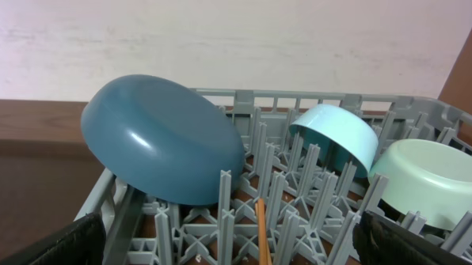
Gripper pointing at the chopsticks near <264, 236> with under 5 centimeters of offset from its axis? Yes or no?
no
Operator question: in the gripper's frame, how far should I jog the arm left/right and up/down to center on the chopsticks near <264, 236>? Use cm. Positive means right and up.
[3.9, -12.7]
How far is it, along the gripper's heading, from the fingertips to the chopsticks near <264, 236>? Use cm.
12.6
